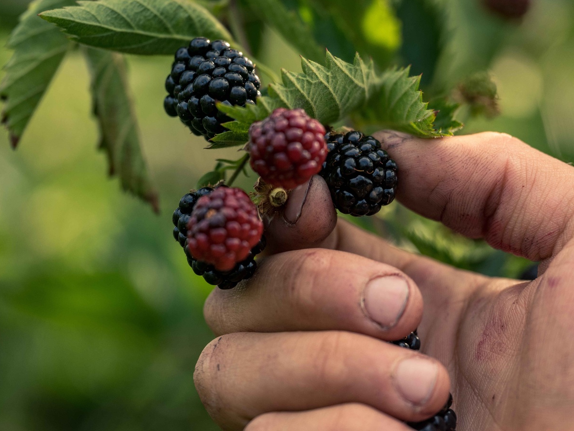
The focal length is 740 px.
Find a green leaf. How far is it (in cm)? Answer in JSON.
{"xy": [340, 100], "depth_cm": 17.4}
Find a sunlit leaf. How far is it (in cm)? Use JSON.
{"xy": [138, 22], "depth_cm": 17.6}
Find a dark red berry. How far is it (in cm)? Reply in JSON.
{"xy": [287, 147], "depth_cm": 14.6}
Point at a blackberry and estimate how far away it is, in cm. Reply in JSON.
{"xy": [208, 85], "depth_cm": 16.4}
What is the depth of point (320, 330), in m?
0.175
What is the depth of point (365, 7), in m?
0.237
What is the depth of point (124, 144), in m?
0.210
